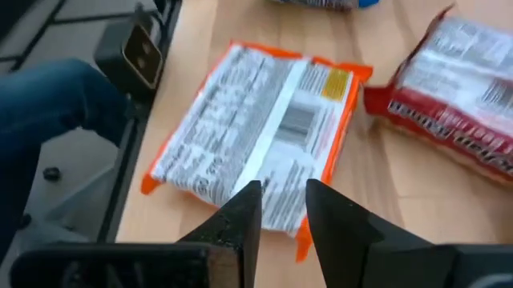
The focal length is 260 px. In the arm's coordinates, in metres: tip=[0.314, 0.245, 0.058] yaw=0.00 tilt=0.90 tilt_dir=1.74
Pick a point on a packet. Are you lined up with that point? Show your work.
Packet: at (444, 100)
Where the gripper would land if lowered vertically: (290, 209)
Error right in the image ≈ 0.090 m
Error up in the image ≈ 0.056 m
Image right, in the arm's axes = (cos(yaw), sin(yaw)) = (cos(0.00), sin(0.00)) = (1.000, 0.000)
Image up, in the arm's axes = (-sin(yaw), cos(yaw)) = (0.000, 1.000)
Move = error right · image right + error up · image up = 0.090 · (1.000, 0.000) + 0.056 · (0.000, 1.000) = (0.090, 0.056) m
Goal = tip + move = (0.314, 0.245) + (0.090, 0.056) = (0.404, 0.301) m
Distance to move = √(0.090² + 0.056²) = 0.106 m
Lined up (within 0.02 m)? 0.106 ≥ 0.02, so no
